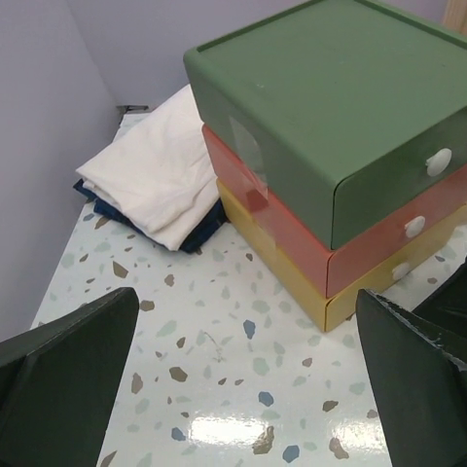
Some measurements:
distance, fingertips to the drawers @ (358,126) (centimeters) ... 14.9
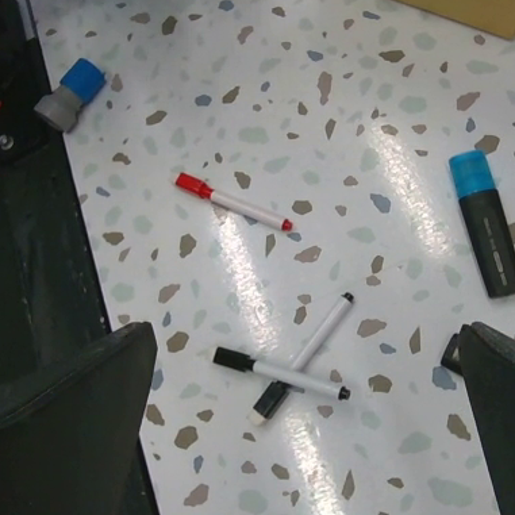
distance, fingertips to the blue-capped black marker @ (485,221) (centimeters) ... 25.0
